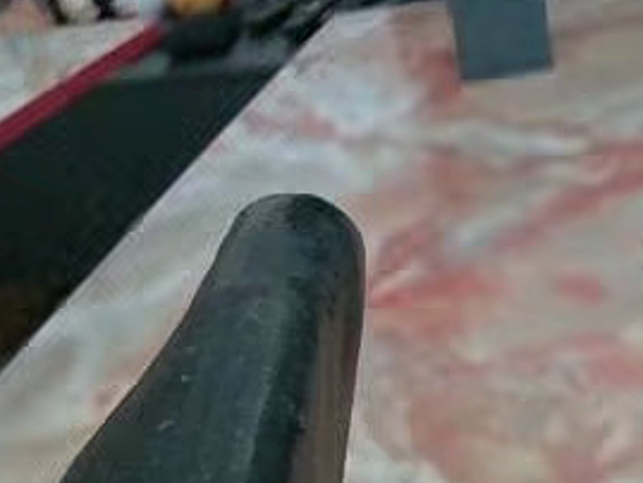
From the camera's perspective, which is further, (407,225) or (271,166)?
(271,166)

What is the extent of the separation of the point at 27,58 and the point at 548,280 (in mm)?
706

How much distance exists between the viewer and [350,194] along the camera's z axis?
20.17 inches

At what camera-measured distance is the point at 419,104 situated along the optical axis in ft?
2.01

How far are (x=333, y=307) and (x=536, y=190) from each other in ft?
1.28

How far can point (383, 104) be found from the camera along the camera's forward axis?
2.058 ft

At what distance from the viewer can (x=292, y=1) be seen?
5.017 feet

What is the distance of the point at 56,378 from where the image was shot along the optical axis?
0.41 meters

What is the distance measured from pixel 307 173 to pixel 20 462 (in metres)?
0.24

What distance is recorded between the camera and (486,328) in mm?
368

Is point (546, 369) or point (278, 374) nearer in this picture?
point (278, 374)

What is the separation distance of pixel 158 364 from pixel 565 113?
0.50m

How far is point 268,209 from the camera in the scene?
0.10 metres

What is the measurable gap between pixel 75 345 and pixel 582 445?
9.00 inches

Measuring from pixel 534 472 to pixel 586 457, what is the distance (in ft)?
0.06

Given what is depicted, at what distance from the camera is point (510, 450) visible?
12.00 inches

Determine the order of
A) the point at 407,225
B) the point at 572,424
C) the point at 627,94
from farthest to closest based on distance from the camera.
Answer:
the point at 627,94 > the point at 407,225 > the point at 572,424

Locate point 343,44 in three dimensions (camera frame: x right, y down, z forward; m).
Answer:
(0.018, -0.159, 0.785)

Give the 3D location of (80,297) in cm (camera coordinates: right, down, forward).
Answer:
(-11.0, 2.6, 47.2)

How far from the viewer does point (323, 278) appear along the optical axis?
0.09 meters

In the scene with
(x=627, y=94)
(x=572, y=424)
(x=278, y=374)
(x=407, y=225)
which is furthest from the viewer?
(x=627, y=94)

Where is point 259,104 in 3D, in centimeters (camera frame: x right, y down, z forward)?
(-4.2, -9.6, 68.7)
